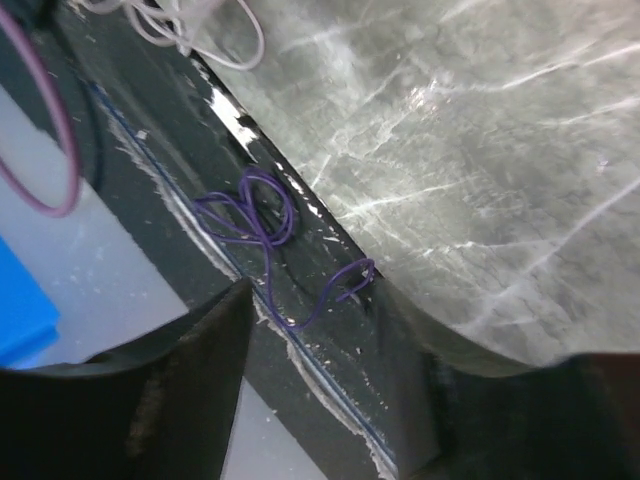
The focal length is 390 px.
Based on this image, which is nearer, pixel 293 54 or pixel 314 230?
pixel 293 54

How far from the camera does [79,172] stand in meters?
0.234

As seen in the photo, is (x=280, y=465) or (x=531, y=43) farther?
(x=280, y=465)

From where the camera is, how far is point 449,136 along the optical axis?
141mm

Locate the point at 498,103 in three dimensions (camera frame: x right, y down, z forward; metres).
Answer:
(0.057, -0.045, 0.130)

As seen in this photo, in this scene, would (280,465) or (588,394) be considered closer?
(588,394)

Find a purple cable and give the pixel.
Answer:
[251, 212]

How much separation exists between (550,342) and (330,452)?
140 mm

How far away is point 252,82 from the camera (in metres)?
0.171

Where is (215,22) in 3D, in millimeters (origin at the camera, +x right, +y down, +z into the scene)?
(-49, -94, 170)

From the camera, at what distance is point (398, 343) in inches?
3.60

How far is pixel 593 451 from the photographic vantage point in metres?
0.030

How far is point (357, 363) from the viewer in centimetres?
19.6

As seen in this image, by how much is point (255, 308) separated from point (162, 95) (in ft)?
0.391

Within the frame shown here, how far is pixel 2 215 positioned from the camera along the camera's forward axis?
12.50 inches

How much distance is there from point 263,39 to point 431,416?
0.507 ft

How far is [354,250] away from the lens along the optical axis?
175 millimetres
